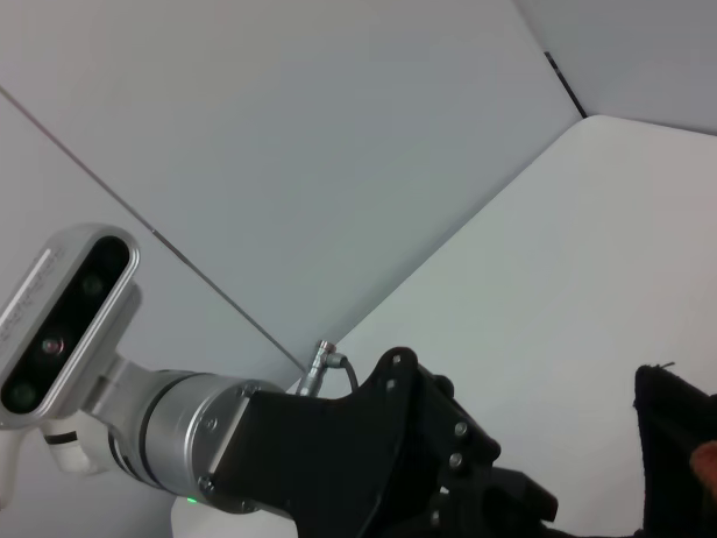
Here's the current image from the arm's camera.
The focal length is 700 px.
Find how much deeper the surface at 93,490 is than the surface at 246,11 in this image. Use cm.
11 cm
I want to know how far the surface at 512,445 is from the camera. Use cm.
49 cm
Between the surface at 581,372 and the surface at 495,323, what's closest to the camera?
the surface at 581,372
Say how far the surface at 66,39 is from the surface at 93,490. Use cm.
43 cm
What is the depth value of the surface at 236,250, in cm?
69 cm
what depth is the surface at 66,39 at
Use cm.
58 cm
